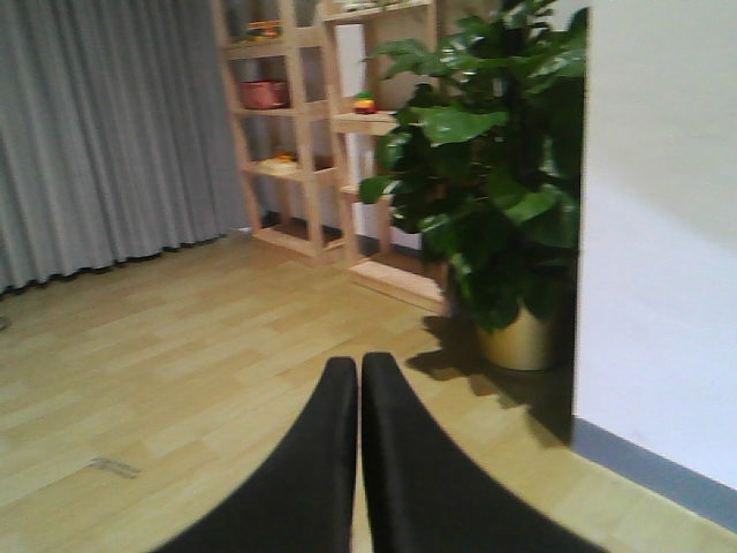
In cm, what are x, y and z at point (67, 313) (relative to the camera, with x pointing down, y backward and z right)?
(28.8, -269.8, -136.2)

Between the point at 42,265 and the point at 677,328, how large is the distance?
2.94 m

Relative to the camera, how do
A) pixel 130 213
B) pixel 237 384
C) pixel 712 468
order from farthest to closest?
1. pixel 130 213
2. pixel 237 384
3. pixel 712 468

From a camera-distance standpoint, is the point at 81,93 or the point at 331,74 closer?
the point at 331,74

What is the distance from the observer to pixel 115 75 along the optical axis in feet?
10.07

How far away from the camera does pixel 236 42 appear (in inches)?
123.45

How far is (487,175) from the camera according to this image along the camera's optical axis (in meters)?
1.59

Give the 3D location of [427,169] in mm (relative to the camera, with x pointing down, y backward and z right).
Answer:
(-261, -1801, 224)

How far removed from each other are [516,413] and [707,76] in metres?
1.06

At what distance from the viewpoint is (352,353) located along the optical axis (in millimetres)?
2143

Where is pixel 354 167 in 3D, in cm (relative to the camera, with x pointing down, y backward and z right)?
(-43.1, -288.4, -1.5)

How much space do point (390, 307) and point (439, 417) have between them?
812 millimetres

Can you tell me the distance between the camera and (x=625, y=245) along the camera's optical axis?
1280 millimetres

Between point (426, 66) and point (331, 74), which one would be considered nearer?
point (426, 66)

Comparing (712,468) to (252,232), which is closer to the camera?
(712,468)

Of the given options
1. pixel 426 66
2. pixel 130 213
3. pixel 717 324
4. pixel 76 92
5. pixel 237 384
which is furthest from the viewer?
pixel 130 213

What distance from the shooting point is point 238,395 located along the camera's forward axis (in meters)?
1.92

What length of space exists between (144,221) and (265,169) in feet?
2.55

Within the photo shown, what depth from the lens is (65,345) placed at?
93.90 inches

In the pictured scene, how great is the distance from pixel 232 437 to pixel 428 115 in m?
1.09

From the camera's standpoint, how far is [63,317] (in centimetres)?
265.5

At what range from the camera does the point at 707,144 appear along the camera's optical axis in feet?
3.59

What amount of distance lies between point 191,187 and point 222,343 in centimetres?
147.2
